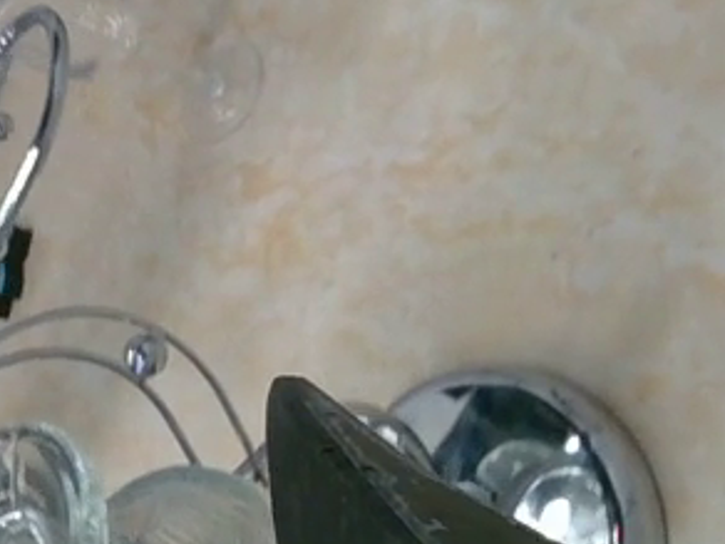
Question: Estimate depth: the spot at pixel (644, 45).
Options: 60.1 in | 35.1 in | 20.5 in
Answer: 20.5 in

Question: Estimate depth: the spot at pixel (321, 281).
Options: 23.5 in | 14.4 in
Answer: 23.5 in

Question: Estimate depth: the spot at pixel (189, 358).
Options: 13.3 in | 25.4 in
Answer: 25.4 in

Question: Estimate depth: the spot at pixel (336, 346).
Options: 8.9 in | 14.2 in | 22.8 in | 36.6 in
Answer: 22.8 in

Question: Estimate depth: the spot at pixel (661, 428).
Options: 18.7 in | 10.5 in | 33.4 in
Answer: 18.7 in

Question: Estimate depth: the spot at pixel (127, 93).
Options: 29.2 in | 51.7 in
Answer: 29.2 in

